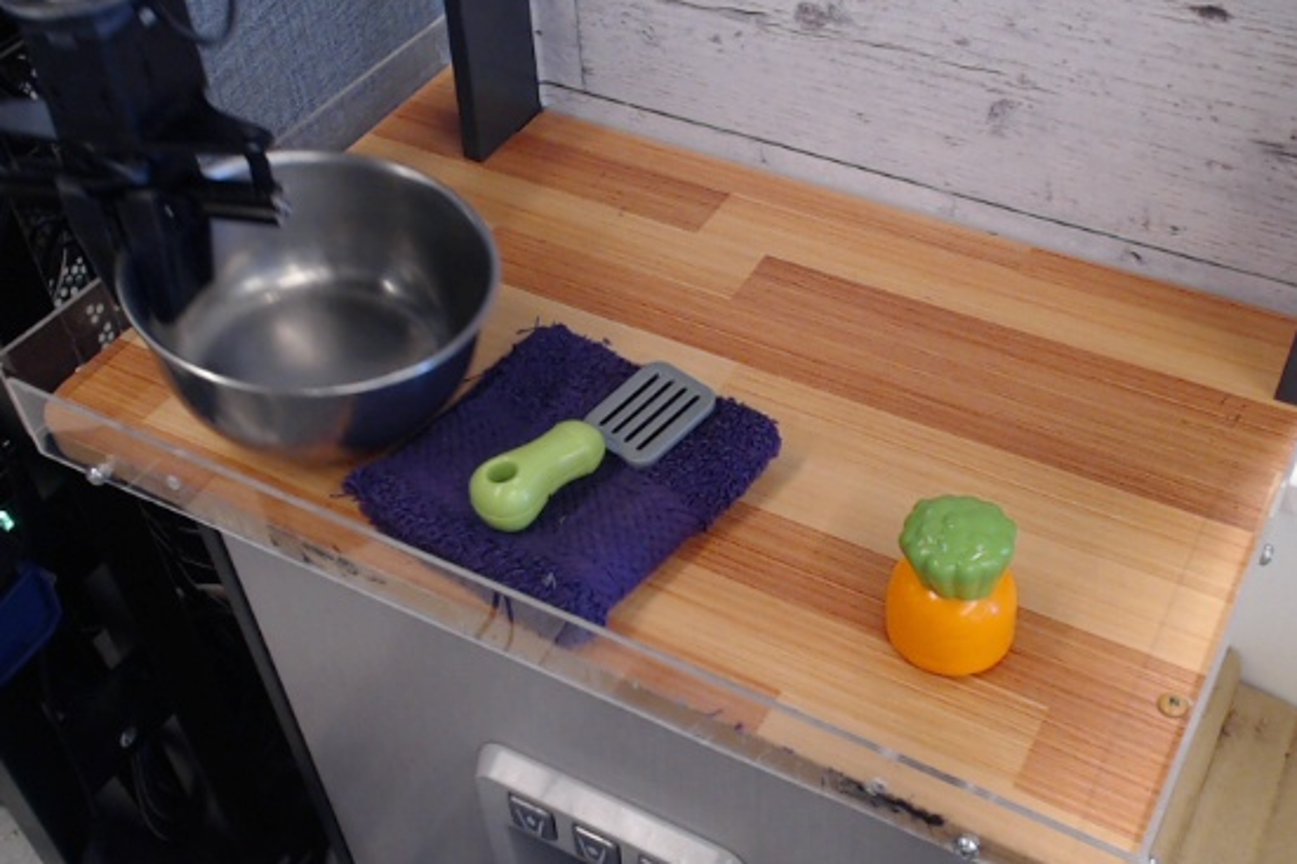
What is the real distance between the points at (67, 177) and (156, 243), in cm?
3.3
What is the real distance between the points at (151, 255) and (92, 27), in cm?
7.5
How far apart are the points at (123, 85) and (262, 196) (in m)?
0.05
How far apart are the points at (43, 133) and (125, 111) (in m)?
0.03
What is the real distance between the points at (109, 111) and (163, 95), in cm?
2.2
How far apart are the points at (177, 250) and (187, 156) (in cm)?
3.0
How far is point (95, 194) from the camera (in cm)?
45.4
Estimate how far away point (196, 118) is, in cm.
44.7
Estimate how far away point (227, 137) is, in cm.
43.6
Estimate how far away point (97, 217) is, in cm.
45.7
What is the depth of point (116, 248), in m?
0.47
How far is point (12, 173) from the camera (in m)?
0.47
